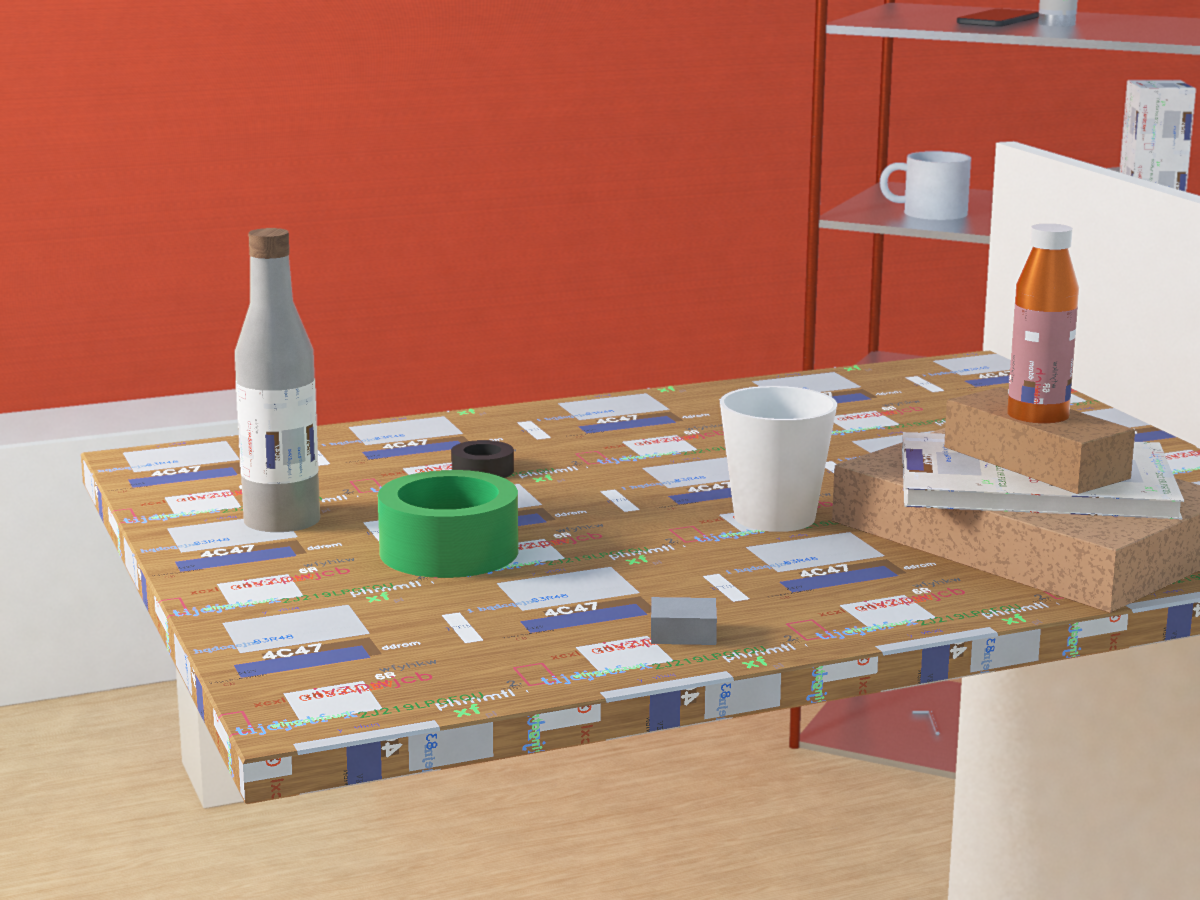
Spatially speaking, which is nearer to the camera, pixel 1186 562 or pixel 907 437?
pixel 1186 562

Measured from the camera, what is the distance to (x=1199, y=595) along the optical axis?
58.88 inches

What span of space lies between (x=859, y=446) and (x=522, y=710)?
0.60 metres

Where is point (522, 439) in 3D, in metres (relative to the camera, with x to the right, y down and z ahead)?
(-0.069, -0.009, 1.835)

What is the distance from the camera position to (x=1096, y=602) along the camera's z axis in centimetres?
146.9

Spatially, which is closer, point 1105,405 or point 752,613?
point 752,613

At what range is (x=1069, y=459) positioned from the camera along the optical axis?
1514 millimetres

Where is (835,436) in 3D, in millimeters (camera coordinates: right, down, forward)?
(210, -12, 1847)

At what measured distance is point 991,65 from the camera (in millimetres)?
4237

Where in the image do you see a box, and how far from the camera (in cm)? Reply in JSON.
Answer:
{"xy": [1040, 447], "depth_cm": 153.5}

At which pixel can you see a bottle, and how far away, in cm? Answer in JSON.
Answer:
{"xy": [1044, 329], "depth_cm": 152.4}

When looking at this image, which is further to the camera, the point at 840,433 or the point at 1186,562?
the point at 840,433

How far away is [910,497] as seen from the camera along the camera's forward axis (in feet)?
5.02

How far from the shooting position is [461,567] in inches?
59.89

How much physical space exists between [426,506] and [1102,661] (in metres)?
0.76

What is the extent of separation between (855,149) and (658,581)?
2801 millimetres

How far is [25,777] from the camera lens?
10.037ft

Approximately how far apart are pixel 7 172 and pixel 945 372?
7.006ft

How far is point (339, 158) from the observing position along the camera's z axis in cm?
382.2
